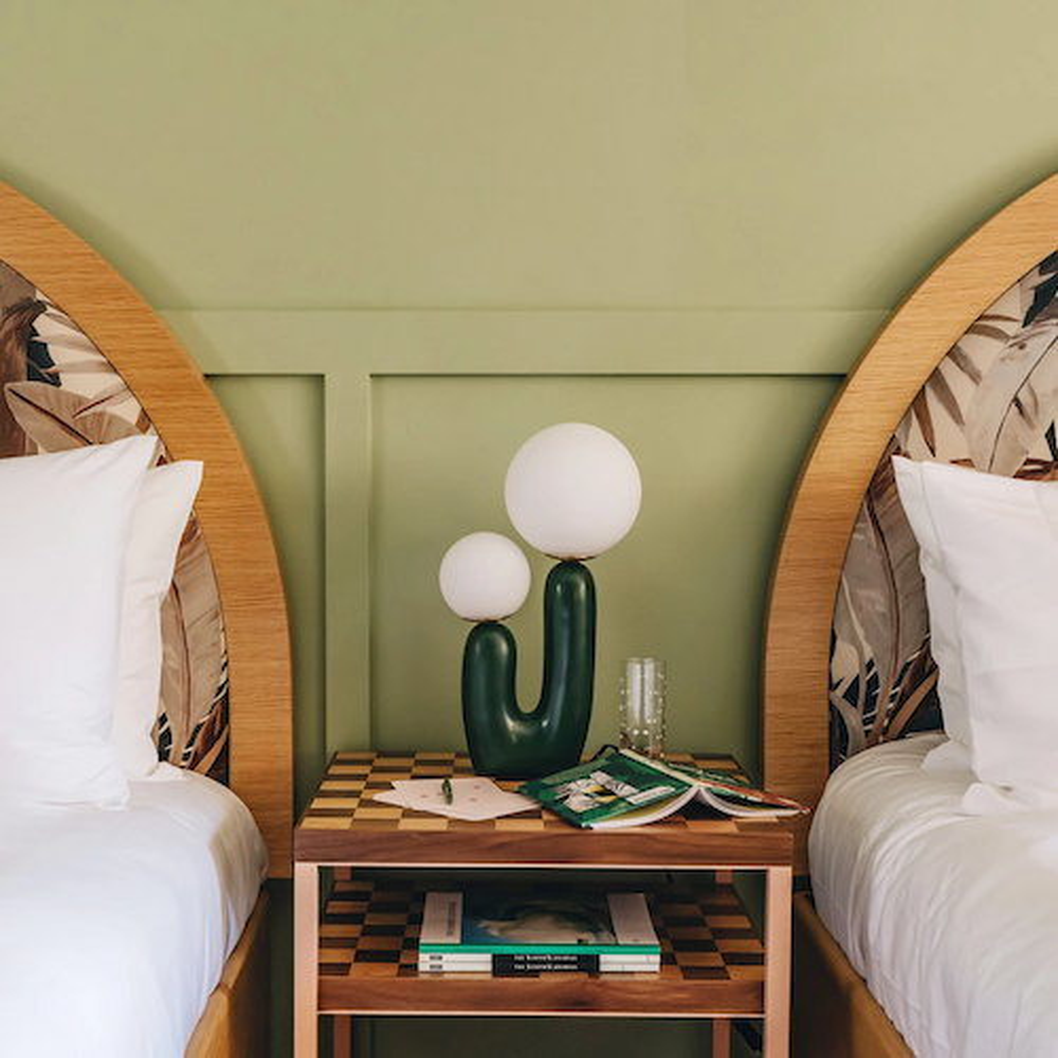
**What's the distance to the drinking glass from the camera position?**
That's 1.90 meters.

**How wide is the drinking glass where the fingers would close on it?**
Approximately 0.05 meters.

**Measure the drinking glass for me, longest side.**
0.11 meters or so.

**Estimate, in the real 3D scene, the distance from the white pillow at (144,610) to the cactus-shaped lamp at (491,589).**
About 0.41 meters apart.

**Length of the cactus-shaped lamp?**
I make the cactus-shaped lamp about 0.41 meters.

